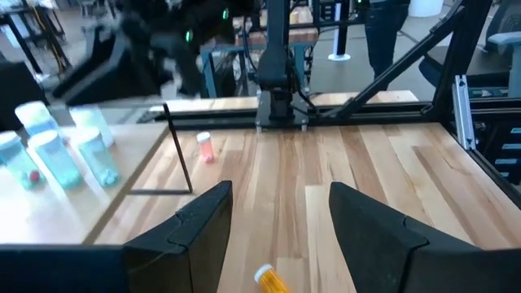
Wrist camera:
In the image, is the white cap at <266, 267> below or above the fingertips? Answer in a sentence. The white cap at <266, 267> appears below the fingertips in the image.
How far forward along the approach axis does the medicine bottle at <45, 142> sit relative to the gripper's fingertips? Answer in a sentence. Measured along the approach axis, the fingertips are short of the medicine bottle at <45, 142> by 15.2 centimetres.
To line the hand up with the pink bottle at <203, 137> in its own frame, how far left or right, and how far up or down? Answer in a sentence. To line the gripper up with the pink bottle at <203, 137> in its own frame, it should move 12.9 centimetres to the left and 10.4 centimetres down.
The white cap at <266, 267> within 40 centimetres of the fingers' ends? yes
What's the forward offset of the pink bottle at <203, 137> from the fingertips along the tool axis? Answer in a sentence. In the gripper's forward direction, the gap from the tips to the pink bottle at <203, 137> measures 40.9 centimetres.
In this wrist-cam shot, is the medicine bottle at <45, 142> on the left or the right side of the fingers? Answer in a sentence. Relative to the gripper, the medicine bottle at <45, 142> is on the left.
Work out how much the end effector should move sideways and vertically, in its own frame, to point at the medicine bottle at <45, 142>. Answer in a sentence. The alignment correction needed for the medicine bottle at <45, 142> in the gripper's frame is 22.9 centimetres to the left and 2.9 centimetres down.
